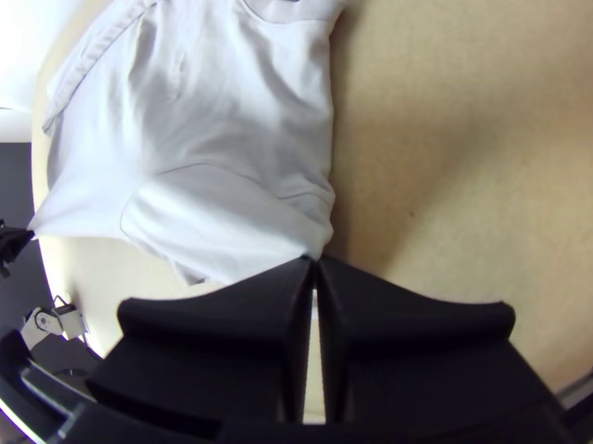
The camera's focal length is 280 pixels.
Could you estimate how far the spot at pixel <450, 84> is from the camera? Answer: I'd estimate 14.0 cm.
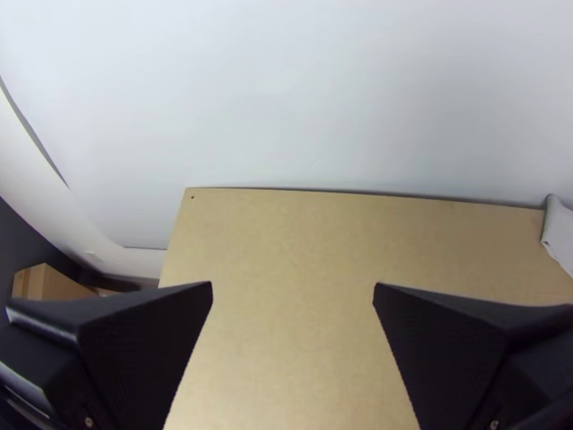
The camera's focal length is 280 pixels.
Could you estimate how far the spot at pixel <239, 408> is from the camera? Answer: I'd estimate 34.8 cm.
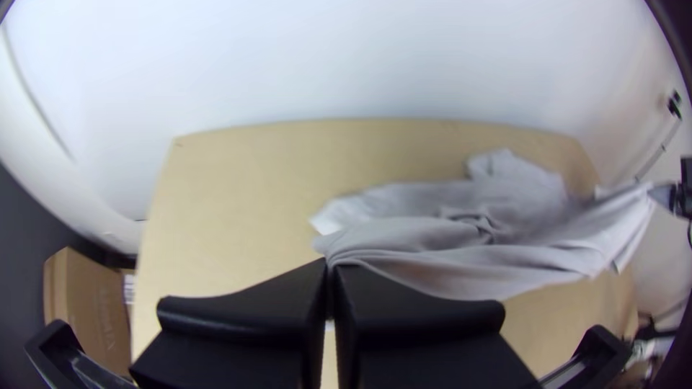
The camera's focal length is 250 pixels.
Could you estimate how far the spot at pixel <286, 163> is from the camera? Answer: I'd estimate 41.0 cm.
